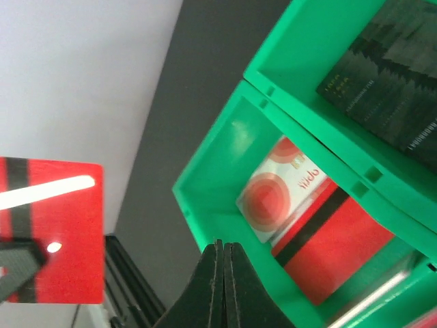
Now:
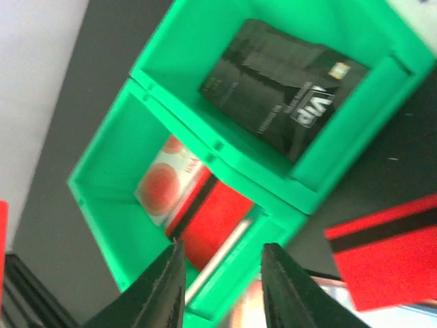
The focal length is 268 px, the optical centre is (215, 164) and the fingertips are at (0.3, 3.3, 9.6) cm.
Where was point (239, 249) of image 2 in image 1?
[383, 302]
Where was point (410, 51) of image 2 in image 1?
out of view
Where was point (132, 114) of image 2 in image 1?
[242, 119]
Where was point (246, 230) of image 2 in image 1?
[401, 283]
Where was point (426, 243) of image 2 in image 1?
out of view
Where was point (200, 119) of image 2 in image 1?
[345, 137]
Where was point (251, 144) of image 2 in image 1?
[402, 167]
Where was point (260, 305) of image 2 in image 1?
out of view
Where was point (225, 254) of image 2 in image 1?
[365, 308]
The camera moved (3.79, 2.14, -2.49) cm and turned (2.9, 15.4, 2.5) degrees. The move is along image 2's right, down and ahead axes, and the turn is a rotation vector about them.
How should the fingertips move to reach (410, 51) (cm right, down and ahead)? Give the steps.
In image 1: out of view, so can't triangulate
Estimated depth ≈ 15.1 cm
Right of the camera ≈ 11.1 cm
Down from the camera ≈ -6.5 cm
From the fingertips = (right, down, depth) − fingertips = (11.1, -6.5, 15.1) − (0.3, 3.3, 9.6) = (10.8, -9.8, 5.5) cm
Would the fingertips close on that exact spot? no
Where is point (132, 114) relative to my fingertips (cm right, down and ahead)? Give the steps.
In image 1: (242, 119)
Lens distortion: small
Corrected for the turn = (242, 119) rotated by (-2.9, -15.4, -2.5) degrees = (168, 133)
Shift in x = 168 − 132 = 36 px
Pixels from centre = 168 − 215 = -47 px
Depth = (focal length × move right − pixels from centre × move ahead) ÷ shift = (268 × 3.79 − (-47) × (-2.49)) ÷ 36 = (1015.72 − 117.03) ÷ 36 = 898.69 ÷ 36 = 25.0 cm
Right of the camera = (x − centre x) × depth ÷ focal length = (132 − 215) × 25.0 ÷ 268 = -7.7 cm
Down from the camera = (y − centre y) × depth ÷ focal length = (114 − 164) × 25.0 ÷ 268 = -4.7 cm
From the fingertips = (right, down, depth) − fingertips = (-7.7, -4.7, 25.0) − (0.3, 3.3, 9.6) = (-8.0, -8.0, 15.4) cm
Would the fingertips close on that exact spot? no
